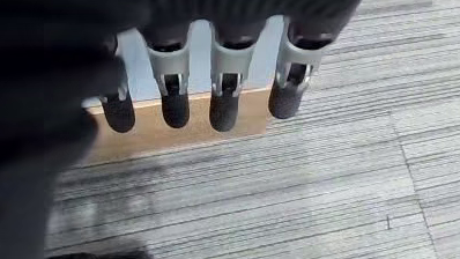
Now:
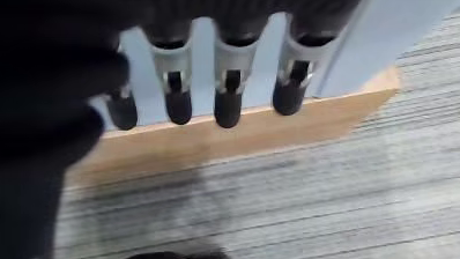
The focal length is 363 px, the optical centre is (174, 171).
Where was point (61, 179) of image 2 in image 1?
on the gripper
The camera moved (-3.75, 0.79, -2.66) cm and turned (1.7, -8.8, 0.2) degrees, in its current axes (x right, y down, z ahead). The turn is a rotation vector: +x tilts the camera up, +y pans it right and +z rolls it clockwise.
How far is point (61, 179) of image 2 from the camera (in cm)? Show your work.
Match in image 1: it moves with the camera, so can't triangulate
Depth by eye ≈ 8.8 cm
